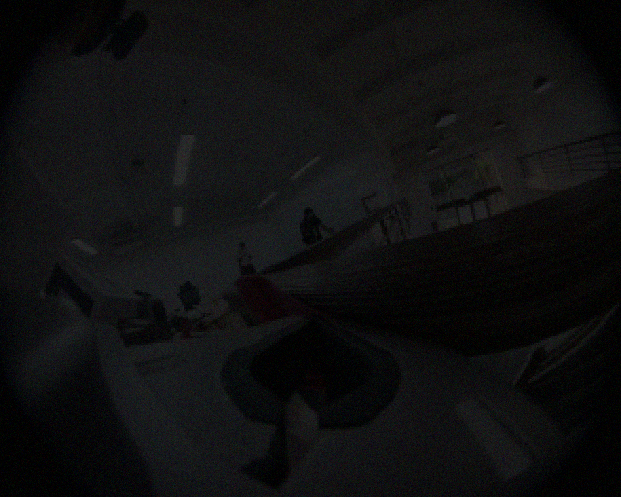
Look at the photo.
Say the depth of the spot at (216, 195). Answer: 4.51 m
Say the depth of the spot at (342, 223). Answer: 4.72 m
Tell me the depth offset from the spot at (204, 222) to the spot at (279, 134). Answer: -1.31 m
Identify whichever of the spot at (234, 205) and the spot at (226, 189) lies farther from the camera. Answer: the spot at (234, 205)
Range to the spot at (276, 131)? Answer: 2.91 m
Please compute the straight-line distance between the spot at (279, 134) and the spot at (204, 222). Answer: 3.82 m
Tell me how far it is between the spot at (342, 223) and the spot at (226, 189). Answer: 4.16 m
